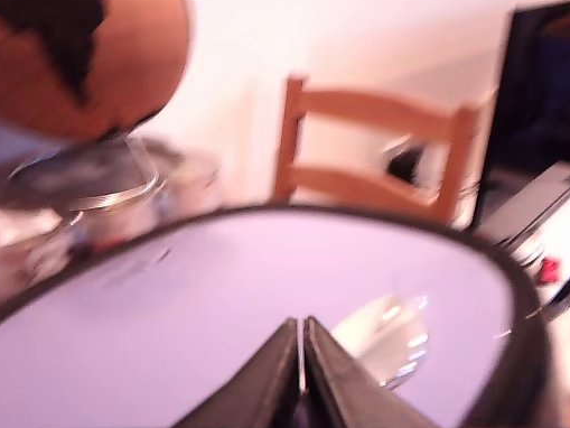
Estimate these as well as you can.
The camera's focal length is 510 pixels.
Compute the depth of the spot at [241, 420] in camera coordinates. 8.2 centimeters
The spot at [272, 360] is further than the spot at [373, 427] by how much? 2.6 centimeters
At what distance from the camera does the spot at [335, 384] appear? 9.3 centimeters
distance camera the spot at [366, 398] 8.8 centimeters
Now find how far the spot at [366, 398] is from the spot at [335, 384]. 0.7 centimeters
